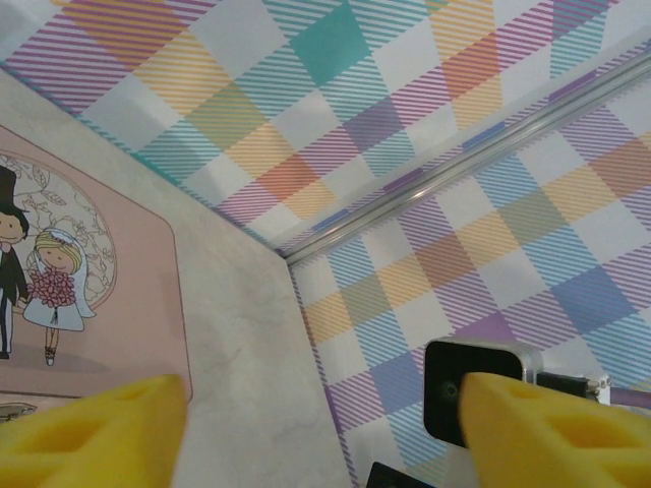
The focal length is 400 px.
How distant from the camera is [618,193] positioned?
0.688 meters

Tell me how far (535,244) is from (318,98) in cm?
46.4

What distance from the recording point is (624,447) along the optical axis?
0.061 m

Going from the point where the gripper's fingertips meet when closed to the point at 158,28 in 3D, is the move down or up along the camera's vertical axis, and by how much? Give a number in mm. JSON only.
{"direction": "up", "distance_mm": 279}

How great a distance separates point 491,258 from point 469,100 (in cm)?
28.9

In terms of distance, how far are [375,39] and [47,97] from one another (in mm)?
419

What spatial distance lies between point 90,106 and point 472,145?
670mm

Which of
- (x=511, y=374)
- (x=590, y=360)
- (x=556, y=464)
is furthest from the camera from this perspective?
(x=590, y=360)

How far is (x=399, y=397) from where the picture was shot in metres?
0.722

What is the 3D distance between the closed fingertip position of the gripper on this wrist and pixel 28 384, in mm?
184

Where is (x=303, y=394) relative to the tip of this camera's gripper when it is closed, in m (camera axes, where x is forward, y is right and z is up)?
(0.549, -0.027, -0.206)

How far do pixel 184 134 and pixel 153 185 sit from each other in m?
0.087

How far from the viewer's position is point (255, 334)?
60.0 cm

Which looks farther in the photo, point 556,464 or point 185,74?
point 185,74

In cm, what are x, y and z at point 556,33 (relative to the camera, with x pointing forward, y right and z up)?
(63.4, 38.1, 34.1)

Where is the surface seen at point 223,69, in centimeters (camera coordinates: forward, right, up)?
(51.0, -12.4, 22.6)

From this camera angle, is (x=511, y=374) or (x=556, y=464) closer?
(x=556, y=464)

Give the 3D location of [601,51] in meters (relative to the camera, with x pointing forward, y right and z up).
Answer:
(0.701, 0.500, 0.344)

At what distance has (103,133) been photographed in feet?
1.718

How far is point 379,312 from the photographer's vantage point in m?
0.797

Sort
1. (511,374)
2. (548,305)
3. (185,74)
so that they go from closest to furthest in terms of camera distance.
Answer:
1. (511,374)
2. (185,74)
3. (548,305)

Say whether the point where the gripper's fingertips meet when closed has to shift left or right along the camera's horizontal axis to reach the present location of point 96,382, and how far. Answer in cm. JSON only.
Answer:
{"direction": "left", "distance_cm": 13.1}

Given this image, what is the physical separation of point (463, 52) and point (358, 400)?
622 mm

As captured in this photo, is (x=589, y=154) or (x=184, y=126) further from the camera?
(x=589, y=154)

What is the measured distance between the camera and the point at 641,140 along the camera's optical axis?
27.72 inches

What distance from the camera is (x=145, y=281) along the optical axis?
1.019 feet

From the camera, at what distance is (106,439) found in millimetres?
63
